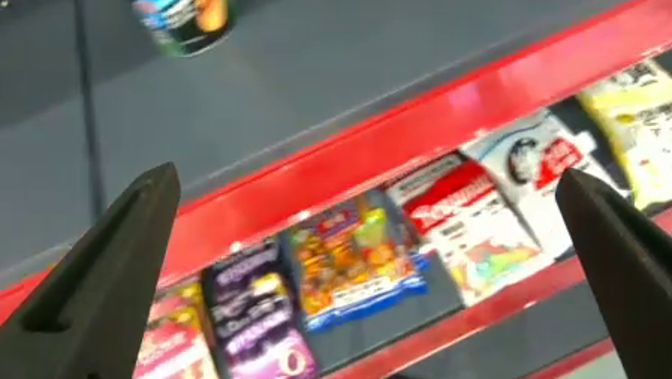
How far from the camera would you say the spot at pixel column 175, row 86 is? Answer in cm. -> 33.9 cm
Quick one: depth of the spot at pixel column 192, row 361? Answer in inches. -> 24.7 in
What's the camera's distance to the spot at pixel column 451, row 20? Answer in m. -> 0.311 m
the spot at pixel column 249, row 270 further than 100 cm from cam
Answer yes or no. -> no
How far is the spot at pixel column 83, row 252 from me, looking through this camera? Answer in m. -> 0.090 m
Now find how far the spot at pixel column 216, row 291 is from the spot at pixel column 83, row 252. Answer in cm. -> 63.2 cm
